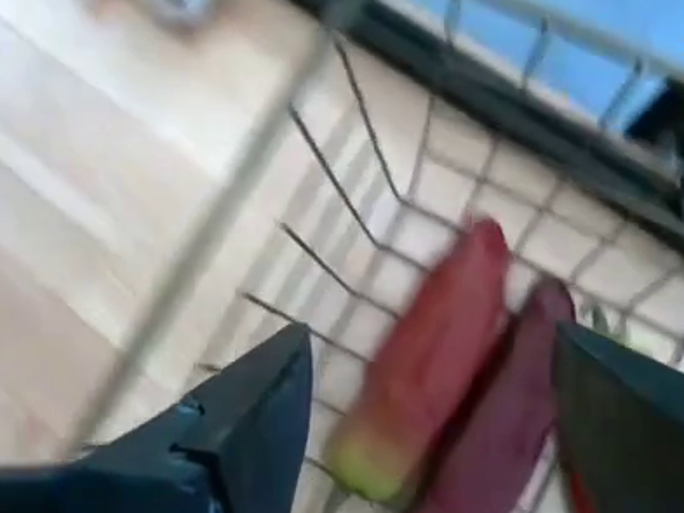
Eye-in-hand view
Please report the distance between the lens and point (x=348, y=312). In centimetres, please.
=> 26.5
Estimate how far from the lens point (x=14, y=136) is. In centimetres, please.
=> 30.4
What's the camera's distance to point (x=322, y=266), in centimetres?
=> 27.0
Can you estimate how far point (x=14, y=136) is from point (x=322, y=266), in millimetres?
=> 180
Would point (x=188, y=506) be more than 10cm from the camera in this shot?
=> No
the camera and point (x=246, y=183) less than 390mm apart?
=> Yes
